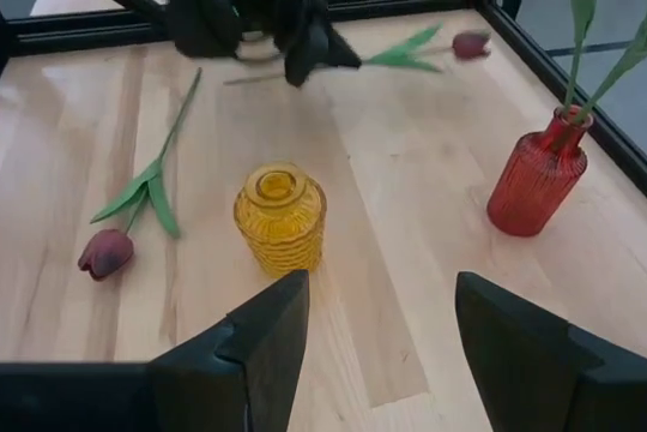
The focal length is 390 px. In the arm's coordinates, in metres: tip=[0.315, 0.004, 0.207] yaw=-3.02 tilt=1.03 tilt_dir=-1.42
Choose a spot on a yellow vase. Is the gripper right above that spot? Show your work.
Yellow vase: pixel (279, 209)
Spot straight below the gripper: (376, 430)
Offset right in the image ≈ -0.067 m
Offset up in the image ≈ 0.125 m
Image right, in the arm's axes = (cos(yaw), sin(yaw)) = (cos(-3.02), sin(-3.02)) = (-0.993, -0.121)
Image up, in the arm's axes = (-sin(yaw), cos(yaw)) = (0.121, -0.993)
Move = offset right * image right + offset up * image up = -0.067 * (-0.993, -0.121) + 0.125 * (0.121, -0.993) = (0.082, -0.116) m
Goal = tip + move = (0.315, 0.004) + (0.082, -0.116) = (0.397, -0.112) m
Length of the move = sqrt(0.082^2 + (-0.116)^2) = 0.142 m
Lined up (within 0.02 m)? 0.142 >= 0.02, so no
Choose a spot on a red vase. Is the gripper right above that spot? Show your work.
Red vase: pixel (545, 167)
Spot straight below the gripper: (376, 430)
Offset right in the image ≈ 0.144 m
Offset up in the image ≈ 0.177 m
Image right, in the arm's axes = (cos(yaw), sin(yaw)) = (cos(-3.02), sin(-3.02)) = (-0.993, -0.121)
Image up, in the arm's axes = (-sin(yaw), cos(yaw)) = (0.121, -0.993)
Move = offset right * image right + offset up * image up = 0.144 * (-0.993, -0.121) + 0.177 * (0.121, -0.993) = (-0.122, -0.193) m
Goal = tip + move = (0.315, 0.004) + (-0.122, -0.193) = (0.193, -0.189) m
Length of the move = sqrt((-0.122)^2 + (-0.193)^2) = 0.228 m
Lined up (within 0.02 m)? 0.228 >= 0.02, so no
